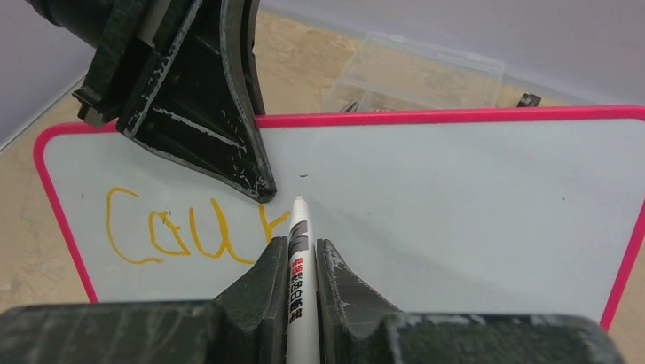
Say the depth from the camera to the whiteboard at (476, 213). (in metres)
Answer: 0.221 metres.
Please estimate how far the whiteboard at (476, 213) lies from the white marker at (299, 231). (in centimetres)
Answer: 12.1 centimetres.
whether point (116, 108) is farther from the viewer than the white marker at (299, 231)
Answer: Yep.
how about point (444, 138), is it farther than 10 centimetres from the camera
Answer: Yep.
